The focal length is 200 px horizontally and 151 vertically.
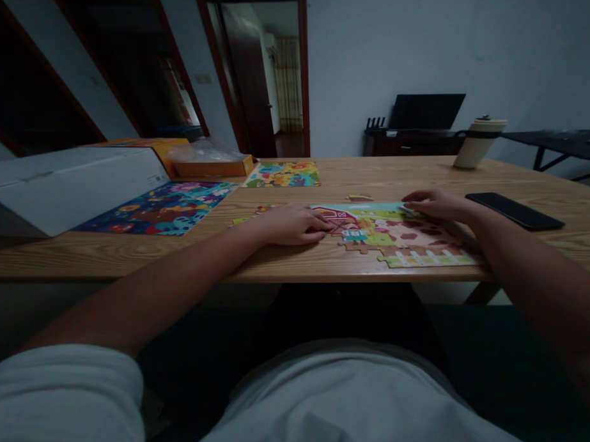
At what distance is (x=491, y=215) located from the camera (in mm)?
276

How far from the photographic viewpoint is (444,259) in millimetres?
294

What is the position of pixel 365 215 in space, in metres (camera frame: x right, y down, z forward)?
(0.151, -0.017, 0.422)

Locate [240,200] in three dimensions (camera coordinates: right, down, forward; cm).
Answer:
(-13.4, -6.9, 51.9)

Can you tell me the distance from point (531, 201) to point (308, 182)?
54.5cm

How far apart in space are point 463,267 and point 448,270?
25mm

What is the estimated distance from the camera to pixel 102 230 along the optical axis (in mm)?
426

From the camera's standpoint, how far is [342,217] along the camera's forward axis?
0.416 metres

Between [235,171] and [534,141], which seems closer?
[235,171]

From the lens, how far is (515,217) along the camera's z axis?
0.360 m

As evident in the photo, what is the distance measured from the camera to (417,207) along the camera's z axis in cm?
37.5

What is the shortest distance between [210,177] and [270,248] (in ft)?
1.626

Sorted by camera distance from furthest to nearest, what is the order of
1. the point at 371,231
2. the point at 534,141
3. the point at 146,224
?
the point at 534,141
the point at 146,224
the point at 371,231

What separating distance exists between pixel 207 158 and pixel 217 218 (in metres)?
0.290

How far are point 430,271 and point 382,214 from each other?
184 mm

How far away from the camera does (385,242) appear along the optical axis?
340 millimetres

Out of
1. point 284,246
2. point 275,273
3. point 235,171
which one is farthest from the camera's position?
point 235,171

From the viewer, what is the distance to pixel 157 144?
62.9cm

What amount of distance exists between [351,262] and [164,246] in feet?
1.040

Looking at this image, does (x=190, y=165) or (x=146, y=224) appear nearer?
(x=146, y=224)

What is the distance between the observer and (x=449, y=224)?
371mm

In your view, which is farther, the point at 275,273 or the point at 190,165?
the point at 190,165

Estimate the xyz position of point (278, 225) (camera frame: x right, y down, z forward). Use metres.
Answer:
(-0.023, 0.009, 0.300)
